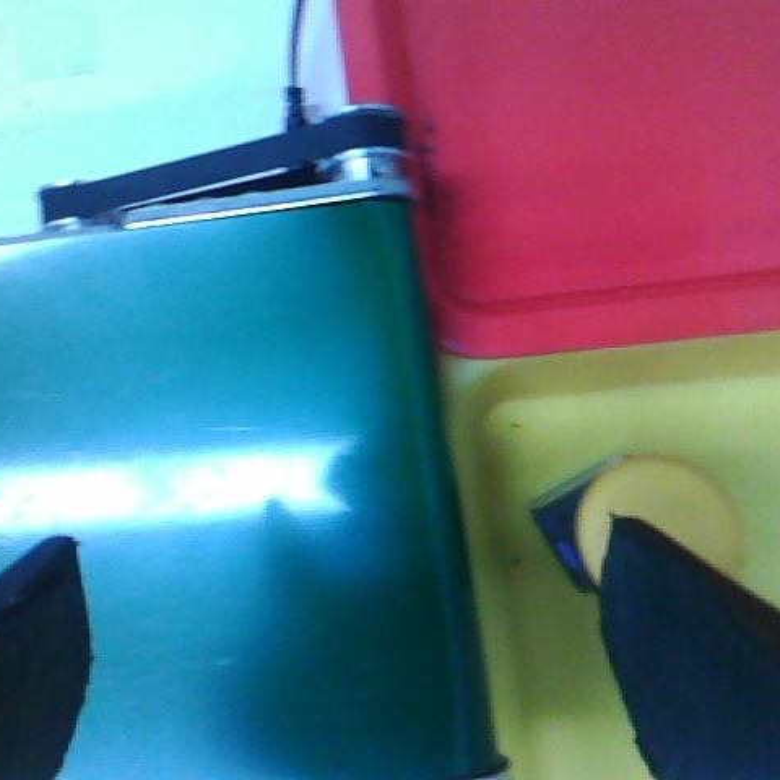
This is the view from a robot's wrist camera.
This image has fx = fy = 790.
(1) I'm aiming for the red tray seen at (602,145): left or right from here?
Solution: right
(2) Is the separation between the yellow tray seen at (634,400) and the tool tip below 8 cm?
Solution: no
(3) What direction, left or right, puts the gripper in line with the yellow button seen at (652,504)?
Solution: right
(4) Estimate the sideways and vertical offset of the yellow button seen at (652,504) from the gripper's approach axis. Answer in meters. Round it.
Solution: 0.07 m to the right / 0.03 m down
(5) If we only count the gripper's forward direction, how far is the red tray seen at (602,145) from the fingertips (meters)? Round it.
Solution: approximately 0.19 m
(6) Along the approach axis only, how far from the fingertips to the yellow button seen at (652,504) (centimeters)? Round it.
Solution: approximately 7 cm
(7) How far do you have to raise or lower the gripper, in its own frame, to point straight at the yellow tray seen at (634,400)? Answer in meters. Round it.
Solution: 0.03 m down
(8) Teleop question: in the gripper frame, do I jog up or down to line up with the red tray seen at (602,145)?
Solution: up
